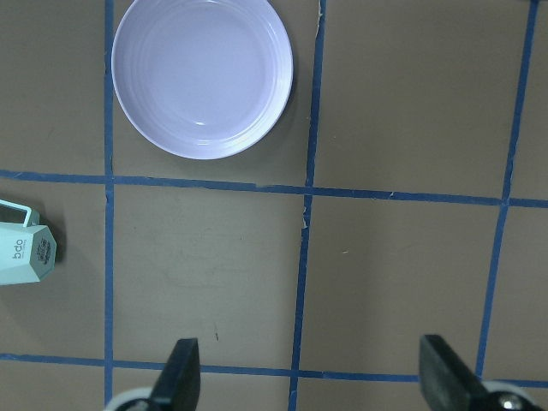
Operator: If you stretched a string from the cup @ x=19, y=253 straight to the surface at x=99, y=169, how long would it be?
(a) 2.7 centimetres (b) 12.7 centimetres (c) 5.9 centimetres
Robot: (b) 12.7 centimetres
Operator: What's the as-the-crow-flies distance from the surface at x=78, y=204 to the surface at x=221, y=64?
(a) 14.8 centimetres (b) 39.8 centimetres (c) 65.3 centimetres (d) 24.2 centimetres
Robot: (d) 24.2 centimetres
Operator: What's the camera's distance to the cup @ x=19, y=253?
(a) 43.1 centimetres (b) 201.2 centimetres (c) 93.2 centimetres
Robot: (a) 43.1 centimetres
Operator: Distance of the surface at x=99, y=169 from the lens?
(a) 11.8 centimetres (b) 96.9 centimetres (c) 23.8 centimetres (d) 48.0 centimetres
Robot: (d) 48.0 centimetres
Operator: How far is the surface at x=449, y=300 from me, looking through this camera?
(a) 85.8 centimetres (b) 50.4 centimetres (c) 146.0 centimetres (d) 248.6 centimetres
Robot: (b) 50.4 centimetres
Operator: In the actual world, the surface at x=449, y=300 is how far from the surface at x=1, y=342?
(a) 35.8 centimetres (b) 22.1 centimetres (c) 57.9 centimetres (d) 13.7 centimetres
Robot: (c) 57.9 centimetres
